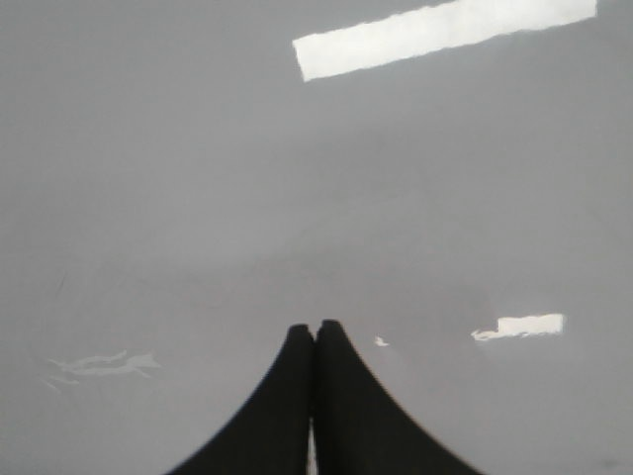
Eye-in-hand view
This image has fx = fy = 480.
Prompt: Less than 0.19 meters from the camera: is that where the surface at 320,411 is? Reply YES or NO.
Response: YES

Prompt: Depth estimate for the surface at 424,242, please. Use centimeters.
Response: Its depth is about 25.8 centimeters.

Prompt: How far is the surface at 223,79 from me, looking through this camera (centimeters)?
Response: Close to 28.2 centimeters.

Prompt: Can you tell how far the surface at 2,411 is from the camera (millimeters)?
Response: The camera is 305 millimeters from the surface at 2,411.

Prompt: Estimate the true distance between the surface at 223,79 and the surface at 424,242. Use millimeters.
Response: About 148 millimeters, straight-line.

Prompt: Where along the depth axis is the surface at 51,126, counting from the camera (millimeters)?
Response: Approximately 305 millimeters.

